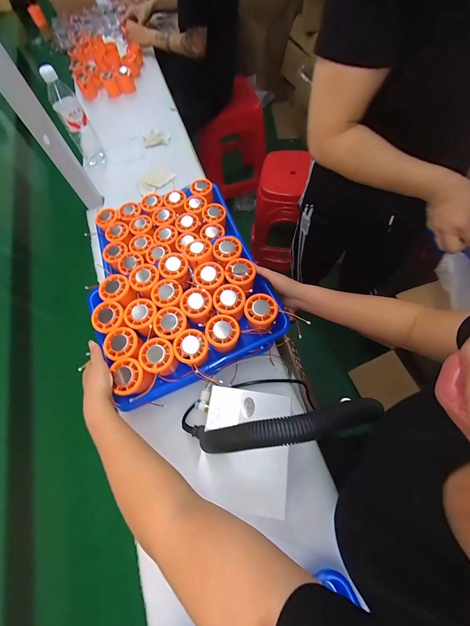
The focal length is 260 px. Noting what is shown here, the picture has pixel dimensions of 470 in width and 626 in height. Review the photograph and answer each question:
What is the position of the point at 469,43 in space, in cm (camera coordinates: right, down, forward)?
(30.8, -35.4, 34.2)

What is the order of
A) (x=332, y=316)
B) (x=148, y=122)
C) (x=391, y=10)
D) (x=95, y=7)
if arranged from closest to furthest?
(x=391, y=10), (x=332, y=316), (x=148, y=122), (x=95, y=7)

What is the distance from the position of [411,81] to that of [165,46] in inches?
39.49

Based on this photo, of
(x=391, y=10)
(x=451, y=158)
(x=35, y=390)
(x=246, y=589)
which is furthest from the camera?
(x=451, y=158)

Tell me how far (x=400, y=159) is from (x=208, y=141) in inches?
50.14

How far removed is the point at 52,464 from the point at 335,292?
669mm

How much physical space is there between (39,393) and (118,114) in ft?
3.29

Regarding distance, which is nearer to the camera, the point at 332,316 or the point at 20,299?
the point at 332,316

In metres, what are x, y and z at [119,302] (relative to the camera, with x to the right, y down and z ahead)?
(-0.210, -0.020, 0.473)

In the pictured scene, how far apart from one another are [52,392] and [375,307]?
702mm

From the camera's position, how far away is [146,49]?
1.01 meters

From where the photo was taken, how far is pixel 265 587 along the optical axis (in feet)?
0.57

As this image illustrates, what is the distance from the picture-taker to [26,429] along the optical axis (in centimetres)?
53.5

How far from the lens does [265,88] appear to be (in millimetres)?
2069

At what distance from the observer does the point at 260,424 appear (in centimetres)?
28.7

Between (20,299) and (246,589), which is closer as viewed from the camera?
(246,589)

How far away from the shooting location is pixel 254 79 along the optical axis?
198.0cm

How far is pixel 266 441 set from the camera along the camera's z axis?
27.6 centimetres

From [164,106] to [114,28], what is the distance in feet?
1.75

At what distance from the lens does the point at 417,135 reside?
56.7 centimetres

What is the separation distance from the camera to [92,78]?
0.90m

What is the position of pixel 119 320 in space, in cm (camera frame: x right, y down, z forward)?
(-20.1, 1.2, 45.3)

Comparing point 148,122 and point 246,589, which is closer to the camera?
point 246,589
